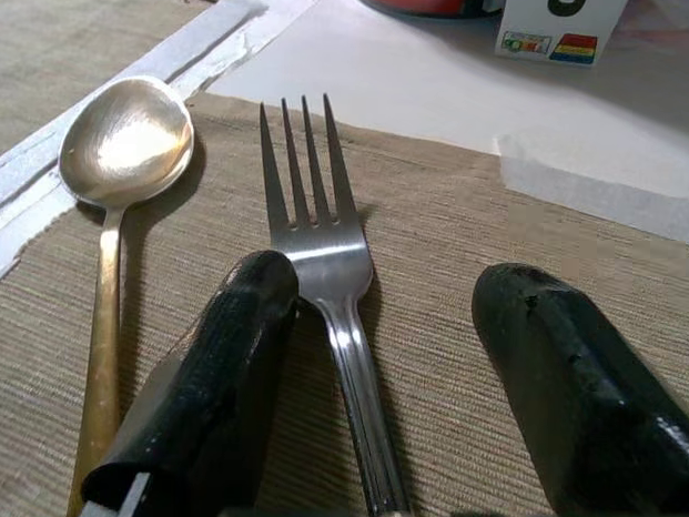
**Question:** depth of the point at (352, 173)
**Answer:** Maybe 0.145 meters.

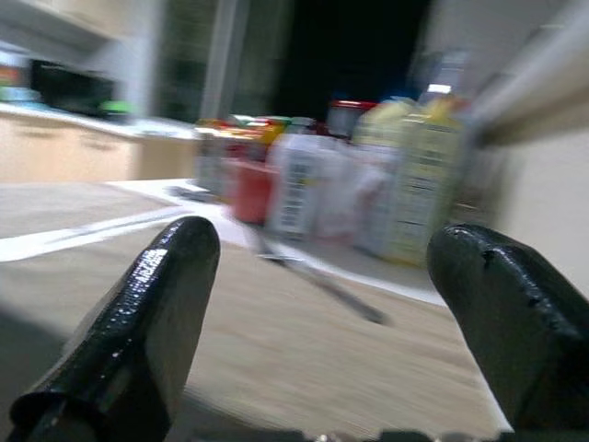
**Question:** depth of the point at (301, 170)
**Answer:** Maybe 0.461 meters.

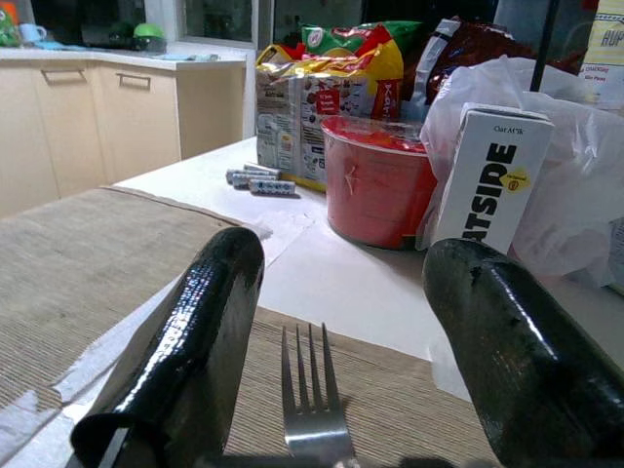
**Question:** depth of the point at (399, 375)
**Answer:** Maybe 0.191 meters.

